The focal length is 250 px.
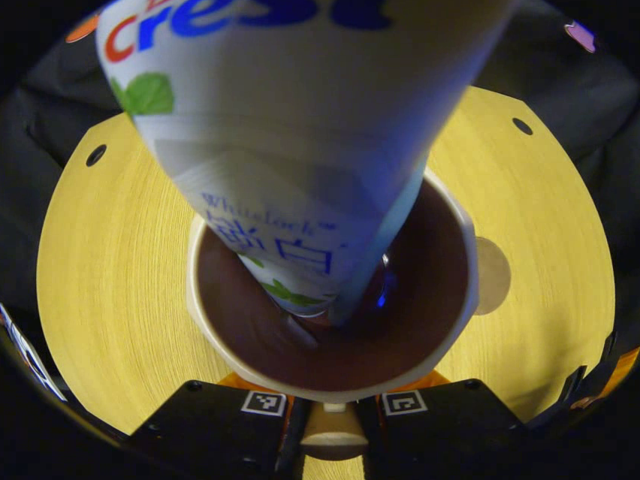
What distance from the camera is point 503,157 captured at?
40.9 cm

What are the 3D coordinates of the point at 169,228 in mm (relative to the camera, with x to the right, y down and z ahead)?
(-260, -20, 355)

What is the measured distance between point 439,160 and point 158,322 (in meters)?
0.598

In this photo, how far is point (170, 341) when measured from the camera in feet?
0.976

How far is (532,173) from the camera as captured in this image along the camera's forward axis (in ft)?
1.305

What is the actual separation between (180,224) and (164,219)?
40 mm

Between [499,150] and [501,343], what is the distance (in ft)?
1.572

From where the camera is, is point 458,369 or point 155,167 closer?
point 458,369

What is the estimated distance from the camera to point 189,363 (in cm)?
28.7

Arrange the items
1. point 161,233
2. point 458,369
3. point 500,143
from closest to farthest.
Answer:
1. point 458,369
2. point 161,233
3. point 500,143

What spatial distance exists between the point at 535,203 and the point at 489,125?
24.8 centimetres

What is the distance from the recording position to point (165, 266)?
13.20 inches

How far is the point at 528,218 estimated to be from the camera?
363 millimetres

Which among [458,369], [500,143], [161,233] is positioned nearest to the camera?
[458,369]

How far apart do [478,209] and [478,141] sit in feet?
0.694

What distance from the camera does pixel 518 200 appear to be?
0.378 m

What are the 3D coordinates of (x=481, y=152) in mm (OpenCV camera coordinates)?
(353, -220, 410)

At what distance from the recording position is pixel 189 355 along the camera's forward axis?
0.958 ft

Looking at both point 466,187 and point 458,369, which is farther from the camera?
point 466,187

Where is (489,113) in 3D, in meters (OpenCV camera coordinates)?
(0.424, -0.364, 0.415)

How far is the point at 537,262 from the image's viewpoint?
1.084ft

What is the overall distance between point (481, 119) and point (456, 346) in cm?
57.8

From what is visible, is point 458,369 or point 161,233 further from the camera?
point 161,233
